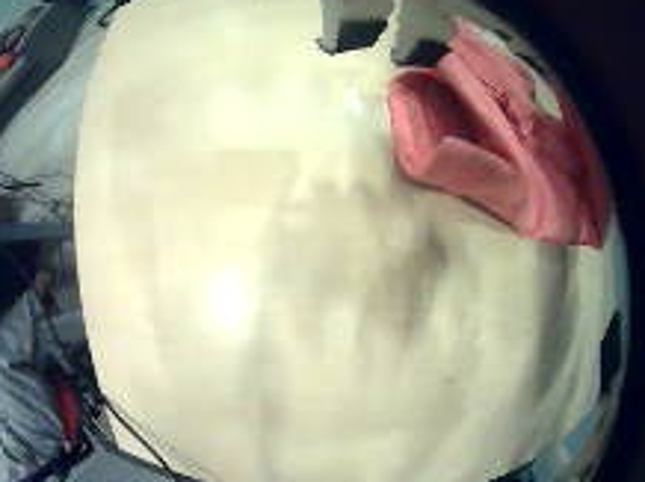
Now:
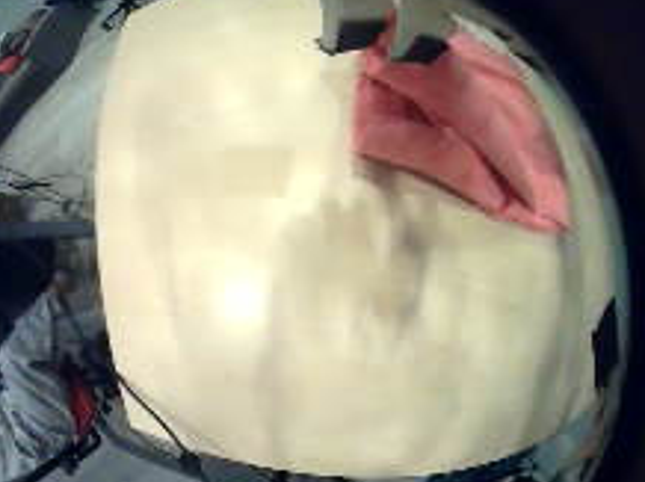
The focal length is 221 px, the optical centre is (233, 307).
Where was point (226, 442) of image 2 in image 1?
[216, 466]
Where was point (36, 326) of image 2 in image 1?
[18, 327]
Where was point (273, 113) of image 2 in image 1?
[268, 109]
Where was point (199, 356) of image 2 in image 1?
[186, 371]
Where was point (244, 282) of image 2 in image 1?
[234, 293]
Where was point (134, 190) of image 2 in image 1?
[117, 191]
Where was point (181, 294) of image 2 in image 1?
[166, 304]
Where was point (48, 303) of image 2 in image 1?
[30, 303]
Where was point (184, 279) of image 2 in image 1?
[169, 288]
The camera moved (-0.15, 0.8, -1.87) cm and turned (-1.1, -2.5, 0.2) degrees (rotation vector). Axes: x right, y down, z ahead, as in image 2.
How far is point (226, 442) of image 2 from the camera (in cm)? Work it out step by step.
In image 1: (216, 466)
Lens distortion: too large to triangulate
Depth ≈ 26.7 cm
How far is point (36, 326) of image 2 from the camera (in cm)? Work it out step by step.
In image 1: (18, 327)
Lens distortion: too large to triangulate
Depth ≈ 66.5 cm
